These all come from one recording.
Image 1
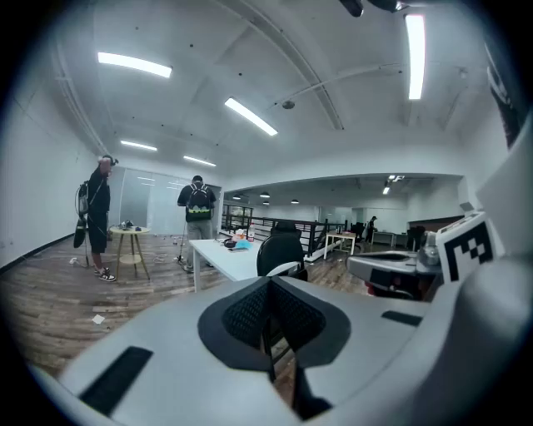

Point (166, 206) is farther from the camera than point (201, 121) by 3.7 feet.
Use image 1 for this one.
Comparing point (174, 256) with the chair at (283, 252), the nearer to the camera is the chair at (283, 252).
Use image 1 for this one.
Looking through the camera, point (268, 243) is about 2.2 feet away.
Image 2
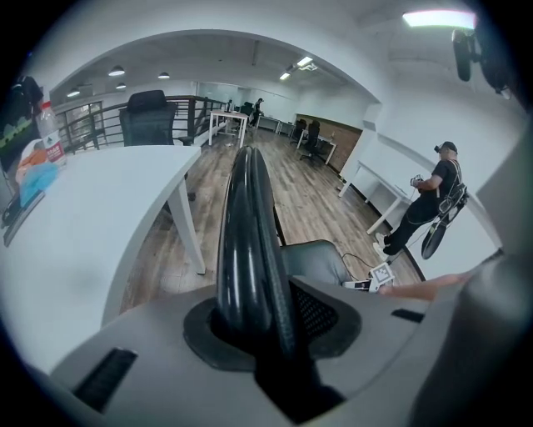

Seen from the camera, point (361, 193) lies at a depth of 9.0 feet.
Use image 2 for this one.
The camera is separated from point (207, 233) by 3.4 feet.
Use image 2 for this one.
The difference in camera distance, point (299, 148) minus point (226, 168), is 8.8 feet.
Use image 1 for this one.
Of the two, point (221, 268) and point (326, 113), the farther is point (326, 113).
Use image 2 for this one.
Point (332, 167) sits 12.2 feet from the camera.
